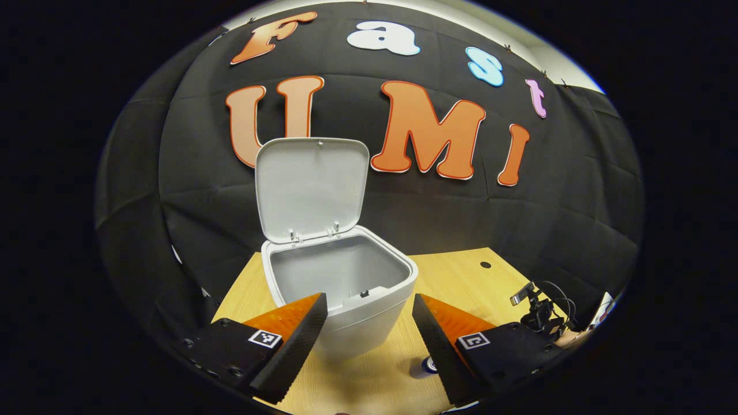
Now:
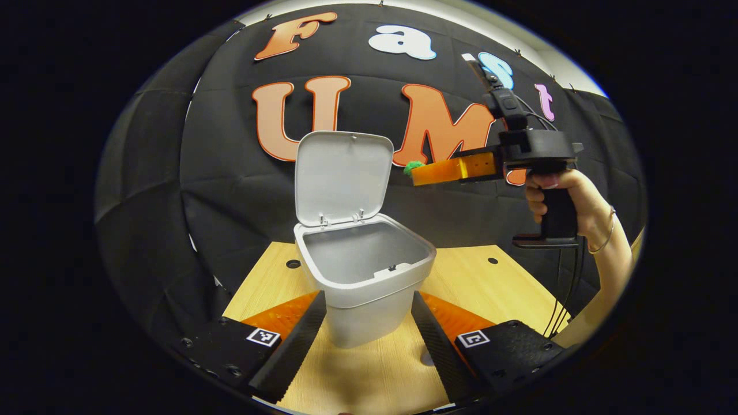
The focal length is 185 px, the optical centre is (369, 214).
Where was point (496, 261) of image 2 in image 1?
[489, 265]
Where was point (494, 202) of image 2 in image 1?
[485, 204]
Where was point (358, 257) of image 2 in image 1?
[336, 274]
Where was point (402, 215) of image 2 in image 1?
[387, 222]
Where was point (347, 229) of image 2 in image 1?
[322, 244]
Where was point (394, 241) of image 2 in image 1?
[374, 257]
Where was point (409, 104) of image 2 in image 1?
[389, 102]
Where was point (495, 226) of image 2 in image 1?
[486, 229]
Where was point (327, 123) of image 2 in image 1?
[300, 127]
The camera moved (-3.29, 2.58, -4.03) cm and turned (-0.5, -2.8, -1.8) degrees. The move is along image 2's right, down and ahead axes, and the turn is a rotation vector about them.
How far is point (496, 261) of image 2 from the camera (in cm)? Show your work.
In image 1: (489, 265)
Lens distortion: too large to triangulate
Estimated depth ≈ 74.7 cm
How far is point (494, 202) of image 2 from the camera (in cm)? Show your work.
In image 1: (485, 204)
Lens distortion: too large to triangulate
Estimated depth ≈ 71.1 cm
